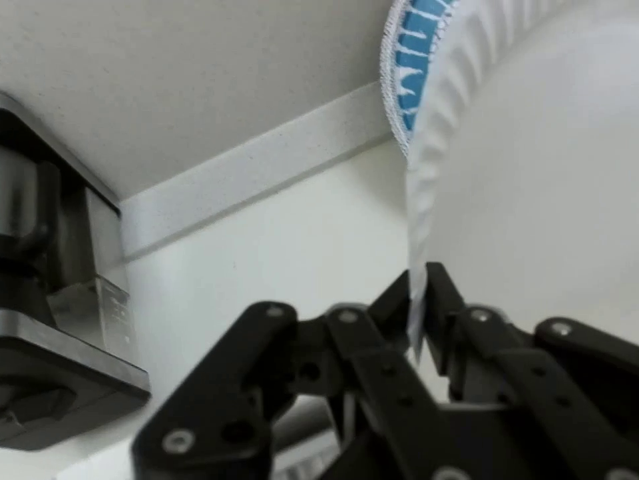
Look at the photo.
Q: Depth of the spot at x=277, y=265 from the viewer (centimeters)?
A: 68.6 centimeters or so.
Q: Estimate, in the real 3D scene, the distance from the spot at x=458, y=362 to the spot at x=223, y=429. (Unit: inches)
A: About 2.7 inches apart.
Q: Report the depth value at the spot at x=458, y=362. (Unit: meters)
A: 0.129 meters.
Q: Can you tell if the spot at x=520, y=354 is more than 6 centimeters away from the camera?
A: yes
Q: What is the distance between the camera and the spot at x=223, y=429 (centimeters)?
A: The camera is 8.8 centimeters from the spot at x=223, y=429.
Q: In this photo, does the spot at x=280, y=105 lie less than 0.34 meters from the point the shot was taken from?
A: no
